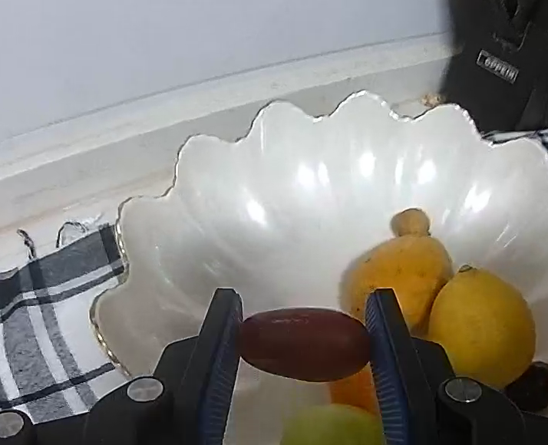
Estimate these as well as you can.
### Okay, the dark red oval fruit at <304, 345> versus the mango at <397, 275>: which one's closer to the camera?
The dark red oval fruit is in front.

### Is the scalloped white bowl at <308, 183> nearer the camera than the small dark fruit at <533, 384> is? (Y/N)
N

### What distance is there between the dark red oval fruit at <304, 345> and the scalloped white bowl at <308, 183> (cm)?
Roughly 19.8cm.

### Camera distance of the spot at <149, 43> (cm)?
Approximately 29.7cm.

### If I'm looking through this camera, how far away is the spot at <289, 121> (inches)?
Depth: 11.7in.

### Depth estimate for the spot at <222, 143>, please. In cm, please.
The depth is 27.9cm.

